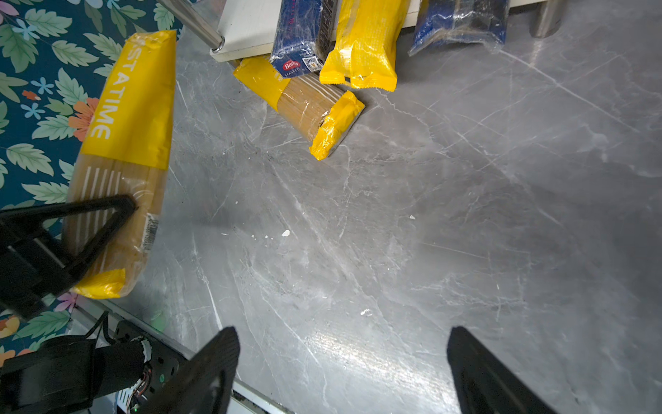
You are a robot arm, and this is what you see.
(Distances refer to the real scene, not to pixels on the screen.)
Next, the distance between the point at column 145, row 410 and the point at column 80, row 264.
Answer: 22.3 cm
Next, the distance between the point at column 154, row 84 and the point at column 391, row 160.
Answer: 26.7 cm
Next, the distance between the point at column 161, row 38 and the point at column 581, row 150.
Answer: 42.5 cm
